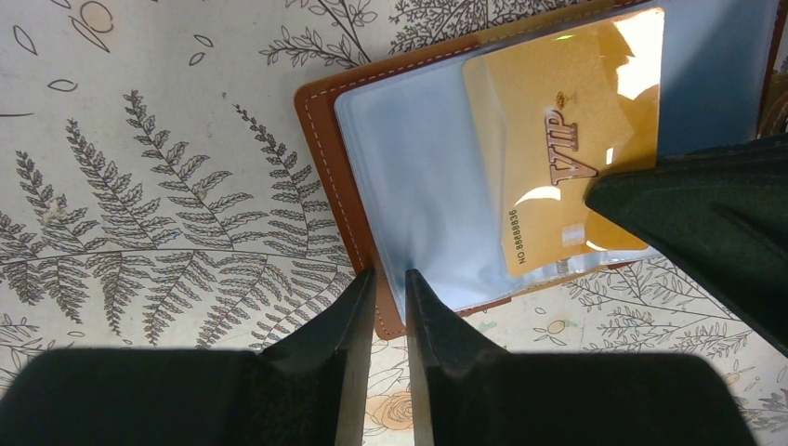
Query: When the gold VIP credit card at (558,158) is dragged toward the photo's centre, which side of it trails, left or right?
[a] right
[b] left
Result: a
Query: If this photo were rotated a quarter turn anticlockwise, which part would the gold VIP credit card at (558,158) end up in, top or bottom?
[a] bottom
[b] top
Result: b
